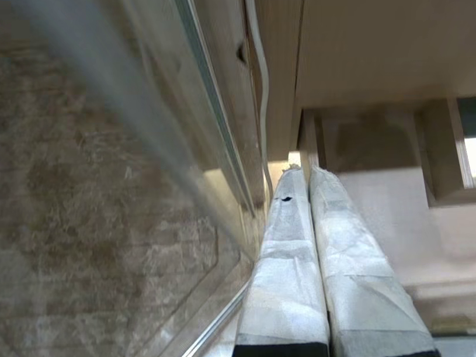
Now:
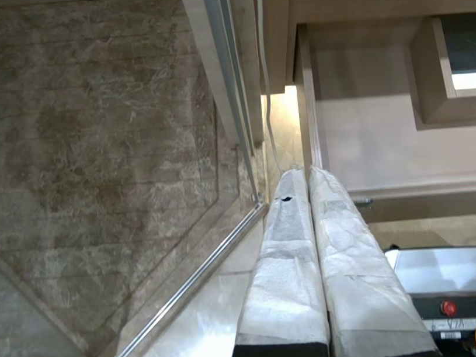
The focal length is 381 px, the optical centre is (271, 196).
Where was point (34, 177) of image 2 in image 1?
[26, 237]
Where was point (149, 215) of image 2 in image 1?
[145, 280]
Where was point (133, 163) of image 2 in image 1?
[128, 223]
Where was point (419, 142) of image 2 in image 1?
[432, 220]
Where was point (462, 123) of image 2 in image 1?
out of view
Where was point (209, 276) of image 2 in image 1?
[209, 346]
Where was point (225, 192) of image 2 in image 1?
[225, 255]
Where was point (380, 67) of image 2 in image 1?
[390, 136]
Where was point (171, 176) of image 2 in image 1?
[168, 237]
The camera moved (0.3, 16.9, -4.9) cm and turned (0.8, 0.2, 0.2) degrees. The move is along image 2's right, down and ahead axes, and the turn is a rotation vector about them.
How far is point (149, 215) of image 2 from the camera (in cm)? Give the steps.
In image 1: (145, 280)
Lens distortion: small
With the camera's turn undone = (145, 280) rotated by (-0.8, -0.2, -0.2) degrees = (143, 286)
Shift in y = 286 − 215 = 71 px
Pixels from centre = 286 − 196 = 90 px
Depth = (focal length × move down − pixels from centre × move ahead) ÷ shift = (381 × 16.9 − 90 × (-4.9)) ÷ 71 = (6438.9 − (-441)) ÷ 71 = 6879.9 ÷ 71 = 96.9 cm
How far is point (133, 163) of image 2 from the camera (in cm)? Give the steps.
In image 1: (128, 223)
Lens distortion: small
With the camera's turn undone = (128, 223) rotated by (-0.8, -0.2, -0.2) degrees = (126, 229)
Shift in y = 229 − 163 = 66 px
Pixels from centre = 229 − 196 = 33 px
Depth = (focal length × move down − pixels from centre × move ahead) ÷ shift = (381 × 16.9 − 33 × (-4.9)) ÷ 66 = (6438.9 − (-161.7)) ÷ 66 = 6600.6 ÷ 66 = 100.0 cm
